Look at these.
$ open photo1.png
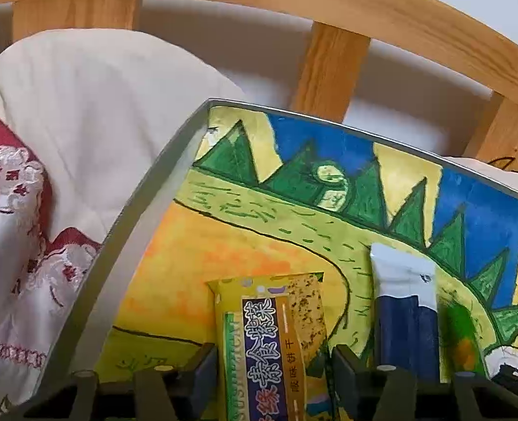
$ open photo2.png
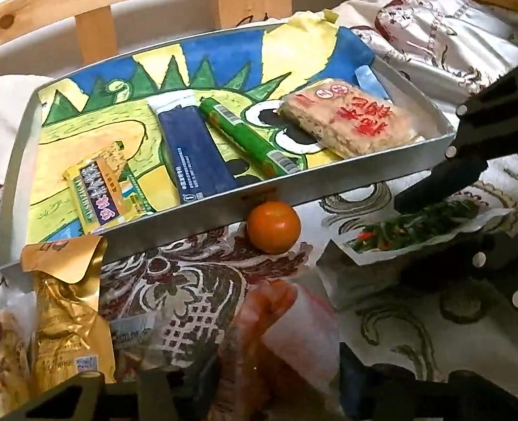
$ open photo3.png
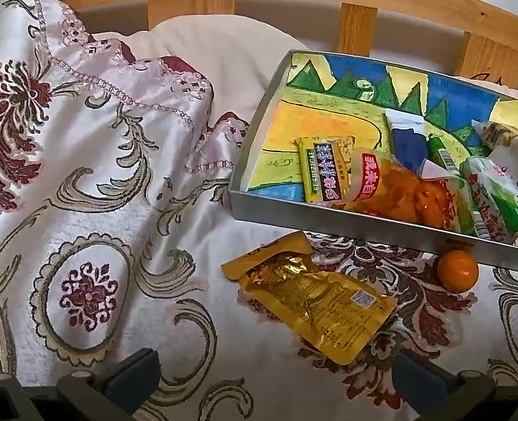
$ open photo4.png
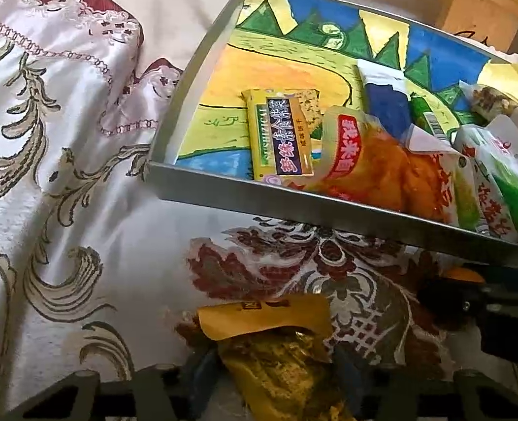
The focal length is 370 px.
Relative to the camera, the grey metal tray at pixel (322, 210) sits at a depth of 0.20m.
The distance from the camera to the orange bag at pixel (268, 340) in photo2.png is 0.12m.
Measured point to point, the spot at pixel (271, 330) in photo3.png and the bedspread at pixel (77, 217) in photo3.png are 0.14m apart.
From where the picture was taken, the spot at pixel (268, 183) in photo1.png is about 0.24m away.
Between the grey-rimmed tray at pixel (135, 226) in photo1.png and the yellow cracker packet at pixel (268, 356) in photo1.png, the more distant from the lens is the grey-rimmed tray.
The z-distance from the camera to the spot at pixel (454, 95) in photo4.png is 0.31m.
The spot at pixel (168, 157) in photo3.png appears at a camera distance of 0.30m.
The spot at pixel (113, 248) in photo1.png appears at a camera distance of 0.17m.
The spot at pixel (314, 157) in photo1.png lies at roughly 0.25m from the camera.
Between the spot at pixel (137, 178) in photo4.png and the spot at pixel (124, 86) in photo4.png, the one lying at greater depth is the spot at pixel (124, 86) in photo4.png.
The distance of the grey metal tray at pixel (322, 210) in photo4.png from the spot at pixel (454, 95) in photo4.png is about 0.22m.
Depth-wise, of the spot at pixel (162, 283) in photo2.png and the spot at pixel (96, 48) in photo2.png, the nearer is the spot at pixel (162, 283) in photo2.png.
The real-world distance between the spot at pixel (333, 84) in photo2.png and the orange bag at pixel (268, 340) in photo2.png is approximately 0.28m.
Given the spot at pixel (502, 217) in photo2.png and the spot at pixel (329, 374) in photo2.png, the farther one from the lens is the spot at pixel (502, 217) in photo2.png.
